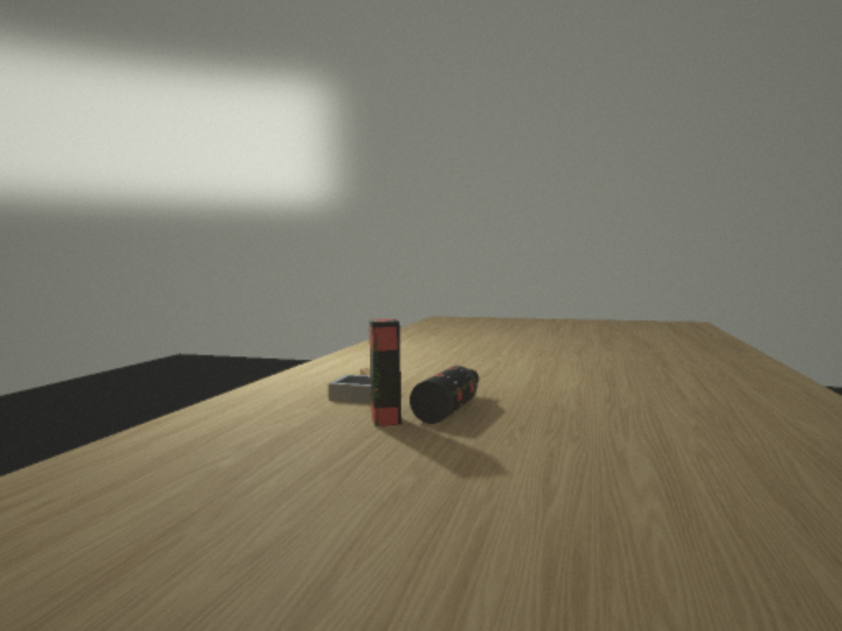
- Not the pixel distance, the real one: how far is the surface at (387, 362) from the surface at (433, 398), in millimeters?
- 78 millimetres
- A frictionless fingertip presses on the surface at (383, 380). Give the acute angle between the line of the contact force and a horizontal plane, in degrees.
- 0 deg
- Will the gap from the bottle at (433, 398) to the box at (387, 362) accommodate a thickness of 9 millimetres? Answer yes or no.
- Yes
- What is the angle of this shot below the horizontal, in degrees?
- 6 deg
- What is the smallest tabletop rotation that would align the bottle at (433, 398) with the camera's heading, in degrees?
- 26 deg
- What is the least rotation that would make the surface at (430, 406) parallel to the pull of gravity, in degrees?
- 0 deg
